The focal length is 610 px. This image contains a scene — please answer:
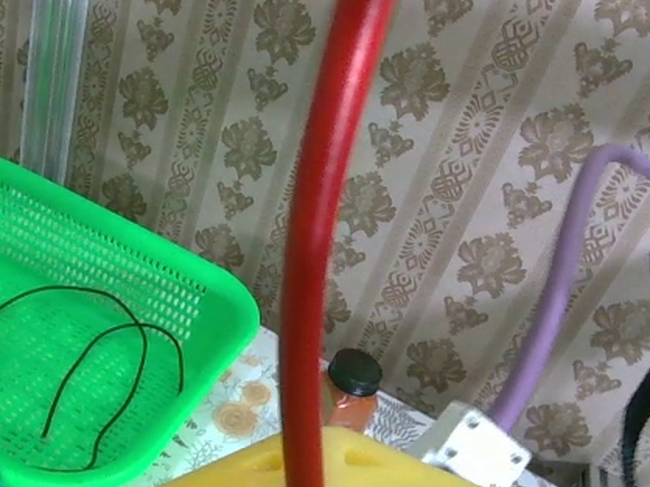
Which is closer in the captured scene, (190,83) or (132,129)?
(190,83)

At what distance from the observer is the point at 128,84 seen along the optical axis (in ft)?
2.248

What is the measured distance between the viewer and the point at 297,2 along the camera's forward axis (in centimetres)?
58.2

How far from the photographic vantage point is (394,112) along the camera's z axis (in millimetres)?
588

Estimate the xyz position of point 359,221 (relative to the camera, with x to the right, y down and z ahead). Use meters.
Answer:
(0.036, -0.023, 0.643)

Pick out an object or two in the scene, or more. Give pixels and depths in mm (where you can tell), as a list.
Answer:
- small dark-capped bottle (347,389): 478 mm
- red cable (327,221)

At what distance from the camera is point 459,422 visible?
0.156 m

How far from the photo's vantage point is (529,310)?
61.1cm

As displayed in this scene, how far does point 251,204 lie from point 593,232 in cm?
35.3

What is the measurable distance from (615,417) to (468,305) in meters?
0.183

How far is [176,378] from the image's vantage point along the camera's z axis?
0.545 metres

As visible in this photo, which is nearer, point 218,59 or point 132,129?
point 218,59

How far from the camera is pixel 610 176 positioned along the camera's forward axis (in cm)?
54.1

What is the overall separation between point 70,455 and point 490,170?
1.427ft

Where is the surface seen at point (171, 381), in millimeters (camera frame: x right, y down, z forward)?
(-138, 124, 541)

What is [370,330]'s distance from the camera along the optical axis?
2.256 feet

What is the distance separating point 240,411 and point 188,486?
49.6cm

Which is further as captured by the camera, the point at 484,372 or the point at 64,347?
the point at 484,372
